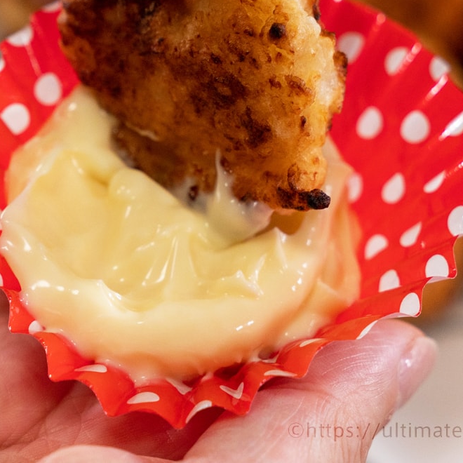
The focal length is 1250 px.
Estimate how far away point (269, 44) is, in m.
0.157
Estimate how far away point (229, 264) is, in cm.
16.5
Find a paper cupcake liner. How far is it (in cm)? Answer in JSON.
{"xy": [384, 193], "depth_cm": 17.9}
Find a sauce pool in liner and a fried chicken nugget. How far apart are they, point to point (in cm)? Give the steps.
Sauce pool in liner: at (165, 257), depth ≈ 16.4 cm
Fried chicken nugget: at (214, 46), depth ≈ 16.3 cm
Difference across the image ≈ 2.8 cm
Depth difference = 16.4 - 16.3 = 0.1 cm
Distance = sqrt(difference across the image^2 + depth difference^2) = sqrt(2.8^2 + 0.1^2) = 2.8 cm
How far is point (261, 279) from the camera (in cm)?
16.2
